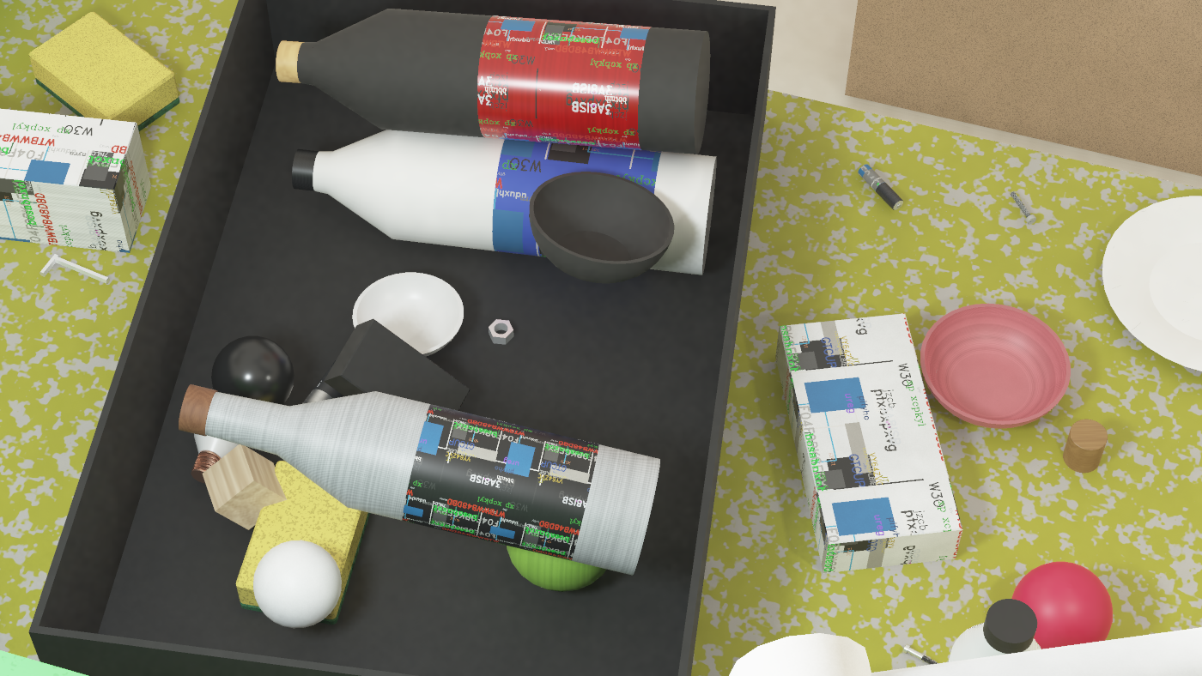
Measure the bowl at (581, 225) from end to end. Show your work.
True size ≈ 10.1 cm
Opposite edges: (530, 220), (672, 236)
Apparent size = √((672 - 530)² + (236 - 220)²) = 143 px
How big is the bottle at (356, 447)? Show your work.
True size ≈ 30.1 cm
Opposite edges: (182, 406), (648, 517)
Apparent size = √((648 - 182)² + (517 - 406)²) = 479 px
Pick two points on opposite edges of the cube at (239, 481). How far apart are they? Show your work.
True size ≈ 4.3 cm
Opposite edges: (221, 459), (261, 508)
Apparent size = √((261 - 221)² + (508 - 459)²) = 63 px
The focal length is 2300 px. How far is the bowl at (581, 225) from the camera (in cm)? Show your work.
Distance from the camera = focal length × true size / apparent size = 2300 × 10.1 / 143 = 162.4 cm
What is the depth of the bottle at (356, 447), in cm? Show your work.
Distance from the camera = focal length × true size / apparent size = 2300 × 30.1 / 479 = 144.5 cm
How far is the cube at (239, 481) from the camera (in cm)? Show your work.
Distance from the camera = focal length × true size / apparent size = 2300 × 4.3 / 63 = 157.0 cm
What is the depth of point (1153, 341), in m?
1.674
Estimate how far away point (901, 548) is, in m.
1.556
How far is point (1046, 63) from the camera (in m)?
2.721
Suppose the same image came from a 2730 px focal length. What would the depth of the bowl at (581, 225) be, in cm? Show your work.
Distance from the camera = focal length × true size / apparent size = 2730 × 10.1 / 143 = 192.8 cm
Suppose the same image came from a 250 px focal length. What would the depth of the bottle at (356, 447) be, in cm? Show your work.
Distance from the camera = focal length × true size / apparent size = 250 × 30.1 / 479 = 15.7 cm
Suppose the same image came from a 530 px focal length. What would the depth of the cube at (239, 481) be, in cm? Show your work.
Distance from the camera = focal length × true size / apparent size = 530 × 4.3 / 63 = 36.2 cm
